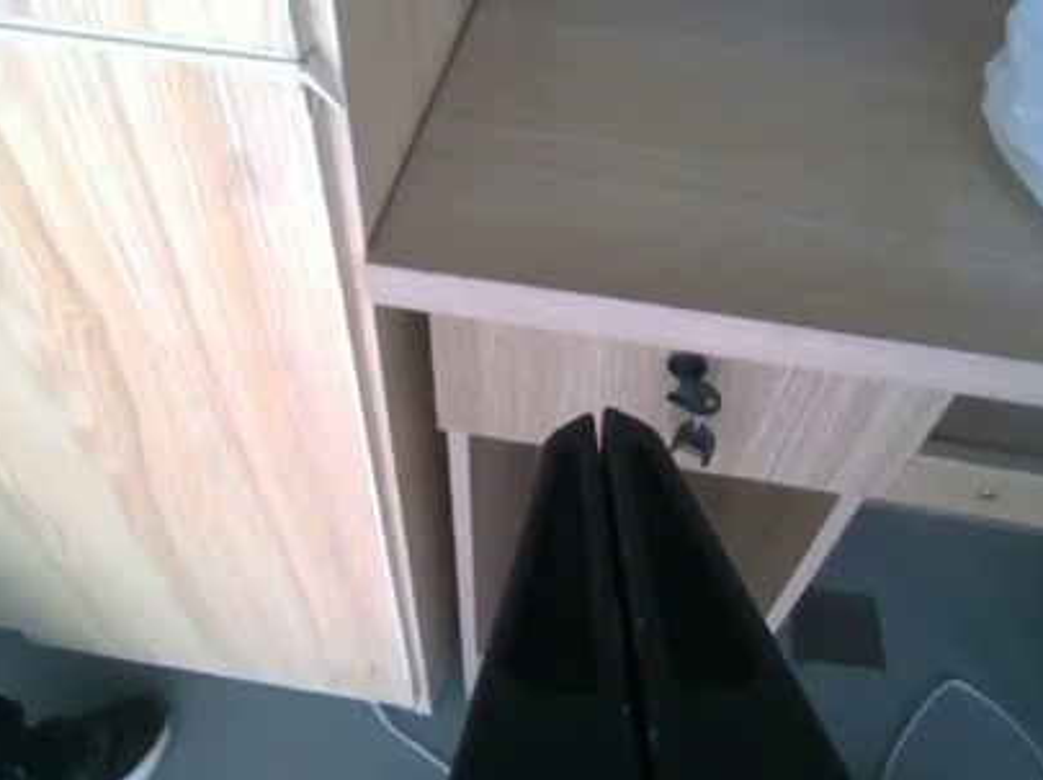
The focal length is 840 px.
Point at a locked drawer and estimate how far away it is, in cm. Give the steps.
Location: (809, 428)
Endpoints: (436, 372), (917, 446)
Size in the image = √((917 − 436)² + (446 − 372)²) = 487 px
True size ≈ 27.3 cm
Distance = focal length × true size ÷ size in the image = 840 × 27.3 ÷ 487 = 47.1 cm
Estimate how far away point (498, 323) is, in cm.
43.7
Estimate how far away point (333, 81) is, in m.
0.333
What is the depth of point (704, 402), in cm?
44.1
